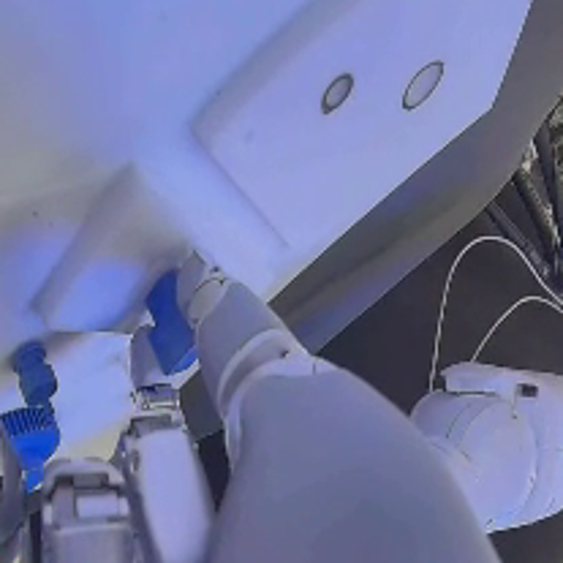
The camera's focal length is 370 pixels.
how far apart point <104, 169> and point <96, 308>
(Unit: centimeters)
5 centimeters

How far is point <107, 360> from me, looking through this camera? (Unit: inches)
6 inches

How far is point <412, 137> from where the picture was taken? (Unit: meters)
0.18 meters

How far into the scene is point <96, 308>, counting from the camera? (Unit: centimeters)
12 centimeters

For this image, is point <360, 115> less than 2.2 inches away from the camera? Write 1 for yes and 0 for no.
0

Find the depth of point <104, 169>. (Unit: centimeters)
9 centimeters

